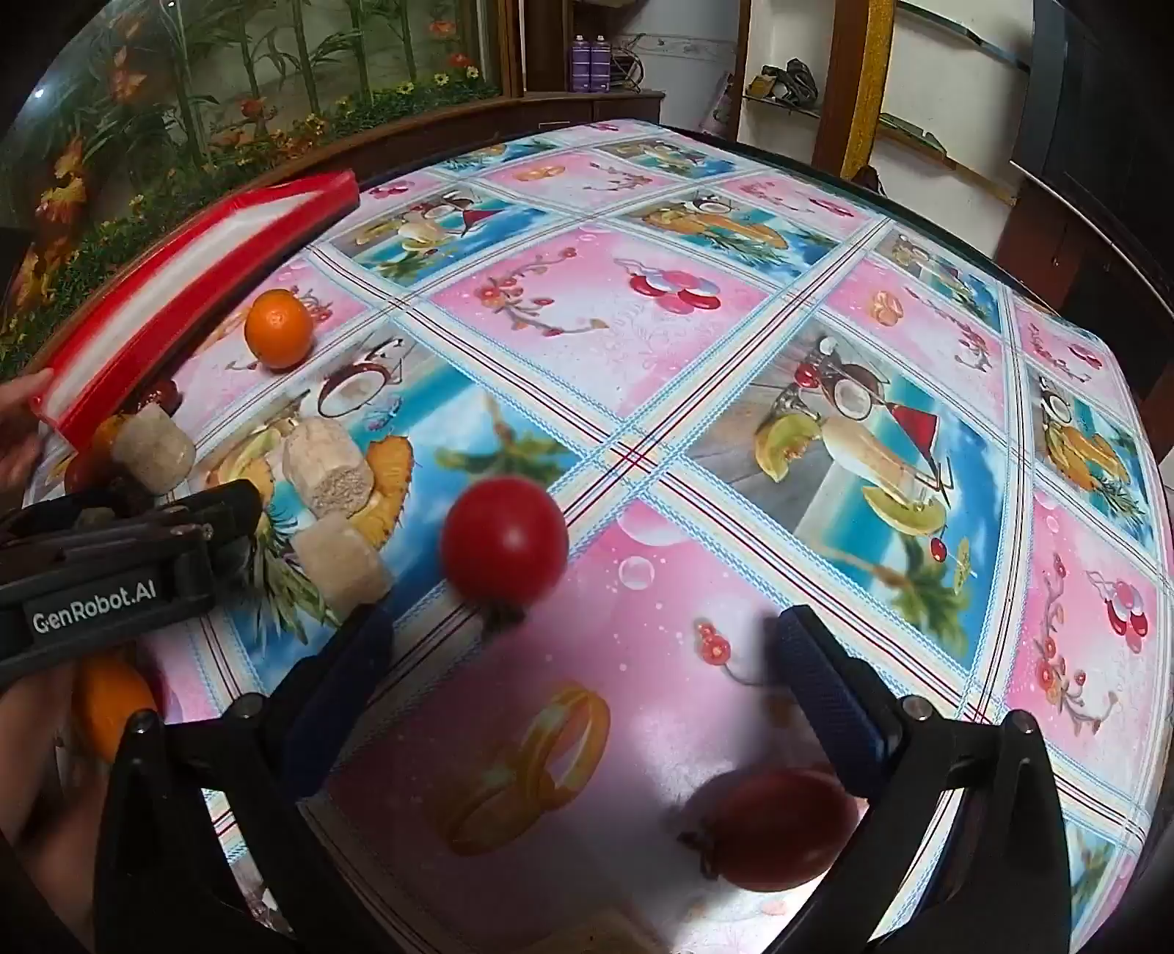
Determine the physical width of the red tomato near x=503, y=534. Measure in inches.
Something like 1.2 in.

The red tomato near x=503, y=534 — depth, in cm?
Somewhere near 9.7 cm.

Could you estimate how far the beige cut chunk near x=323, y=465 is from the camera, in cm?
Looks like 11.2 cm.

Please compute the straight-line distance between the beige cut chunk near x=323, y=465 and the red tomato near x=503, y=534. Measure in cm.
Roughly 5.9 cm in a straight line.

